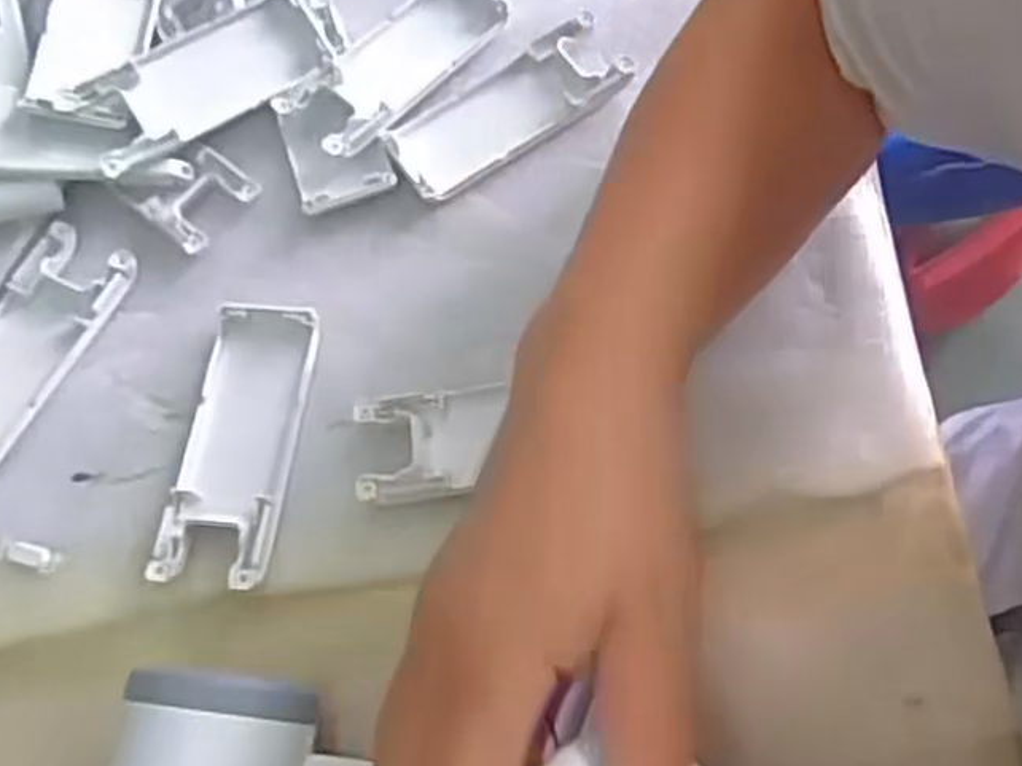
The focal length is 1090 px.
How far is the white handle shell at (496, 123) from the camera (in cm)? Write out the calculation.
Edges: (415, 194), (628, 62)
Physical span ~ 10.4 cm
Span in the image = sqrt((628 - 415)**2 + (194 - 62)**2) = 251 px
Depth = focal length * physical span / span in the image = 1090 * 10.4 / 251 = 45.2 cm
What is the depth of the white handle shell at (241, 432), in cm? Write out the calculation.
Edges: (309, 309), (228, 588)
Physical span ~ 10.7 cm
Span in the image = sqrt((309 - 228)**2 + (588 - 309)**2) = 291 px
Depth = focal length * physical span / span in the image = 1090 * 10.7 / 291 = 40.1 cm
